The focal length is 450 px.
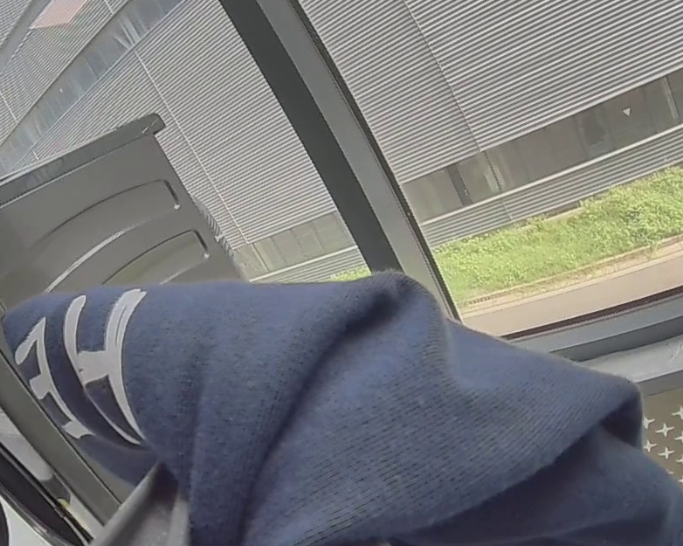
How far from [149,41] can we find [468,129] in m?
0.76

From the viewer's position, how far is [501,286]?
1015 millimetres

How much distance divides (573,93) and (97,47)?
1.11 m

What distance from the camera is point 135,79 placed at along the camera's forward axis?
1.00m

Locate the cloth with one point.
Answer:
[365,449]

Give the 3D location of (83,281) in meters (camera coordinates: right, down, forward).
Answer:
(-0.282, 0.016, 0.451)

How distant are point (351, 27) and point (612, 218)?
630mm

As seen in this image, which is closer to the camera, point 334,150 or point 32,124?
point 334,150

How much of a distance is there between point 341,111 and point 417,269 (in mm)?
351

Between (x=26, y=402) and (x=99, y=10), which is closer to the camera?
(x=26, y=402)

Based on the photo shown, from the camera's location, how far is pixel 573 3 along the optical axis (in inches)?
26.38

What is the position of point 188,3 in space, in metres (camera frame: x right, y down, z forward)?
(-0.320, -0.599, 0.855)

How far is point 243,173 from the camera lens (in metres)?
1.05

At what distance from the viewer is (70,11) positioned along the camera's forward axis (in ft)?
3.10

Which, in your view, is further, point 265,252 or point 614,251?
point 265,252

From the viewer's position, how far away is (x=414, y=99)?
2.763 ft

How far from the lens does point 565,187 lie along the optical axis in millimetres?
860

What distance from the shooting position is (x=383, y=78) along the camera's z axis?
32.82 inches
